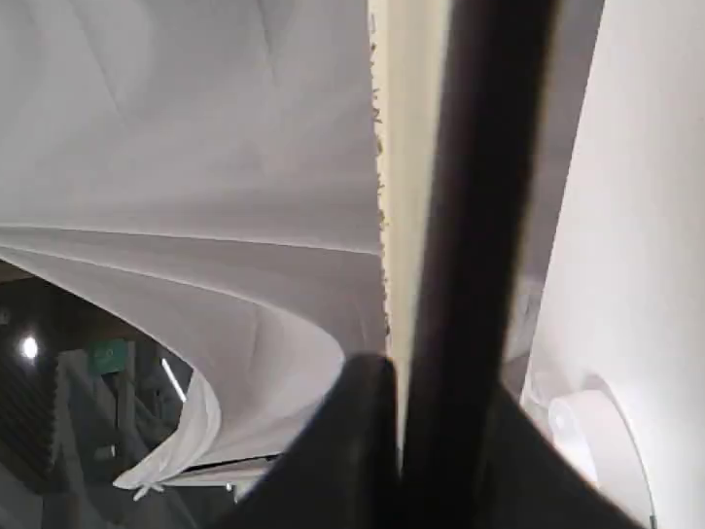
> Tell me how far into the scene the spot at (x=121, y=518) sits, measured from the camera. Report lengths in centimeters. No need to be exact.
The spot at (x=121, y=518) sits 527 centimeters from the camera.
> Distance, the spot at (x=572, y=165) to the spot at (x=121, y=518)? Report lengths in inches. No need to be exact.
As the crow flies, the spot at (x=572, y=165) to the spot at (x=121, y=518) is 201 inches.
